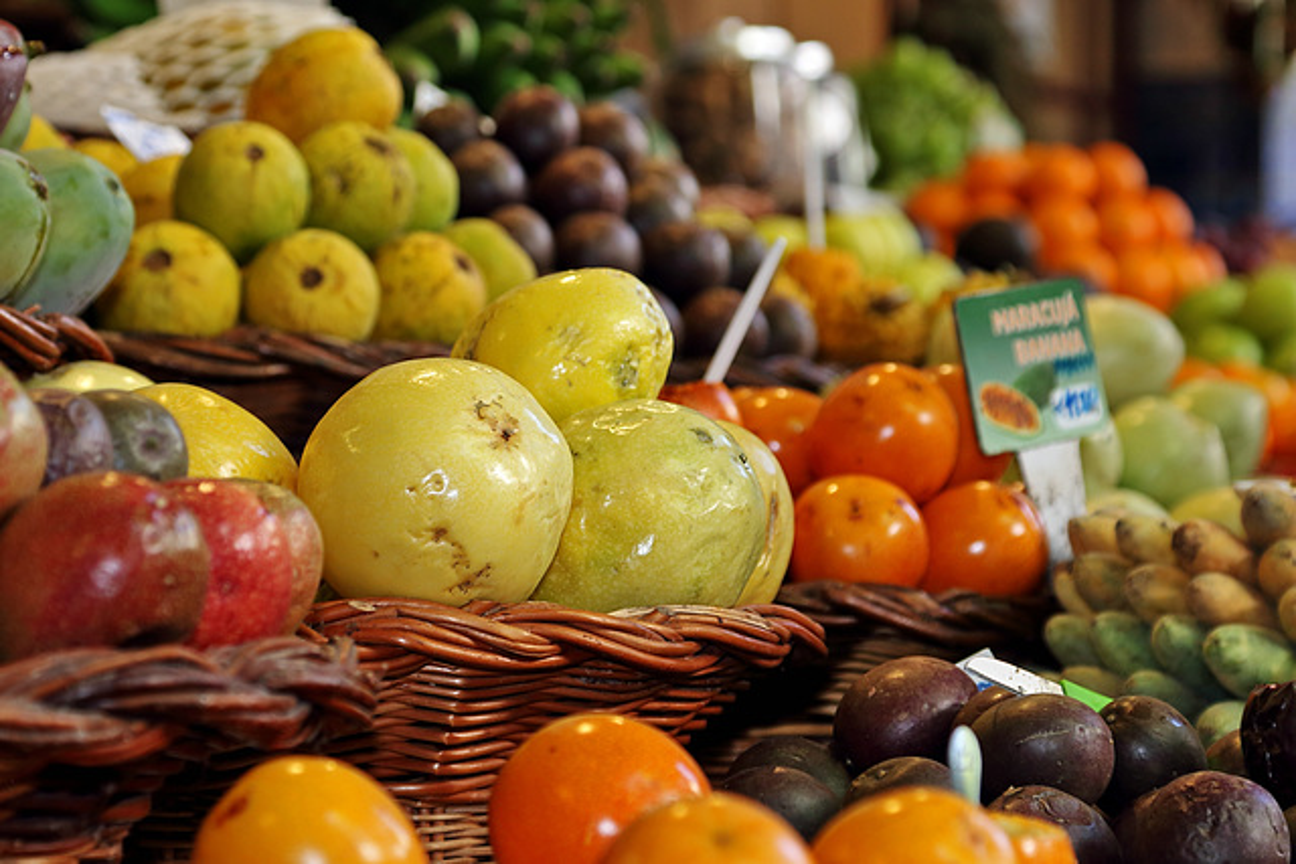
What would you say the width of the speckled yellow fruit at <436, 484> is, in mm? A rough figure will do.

101 mm

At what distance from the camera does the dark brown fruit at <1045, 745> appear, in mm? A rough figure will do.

723 mm

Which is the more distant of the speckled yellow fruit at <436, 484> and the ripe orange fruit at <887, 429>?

the ripe orange fruit

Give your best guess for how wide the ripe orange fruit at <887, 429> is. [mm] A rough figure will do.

74 mm

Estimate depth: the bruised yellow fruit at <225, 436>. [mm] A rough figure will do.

780 mm

